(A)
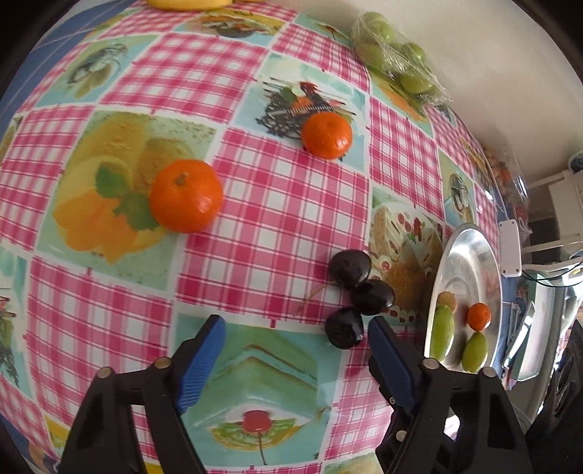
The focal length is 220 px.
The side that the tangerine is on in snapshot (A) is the left.
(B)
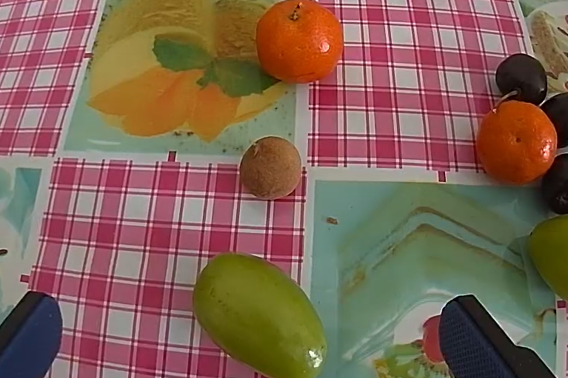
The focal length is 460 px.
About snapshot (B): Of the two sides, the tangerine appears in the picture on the right.
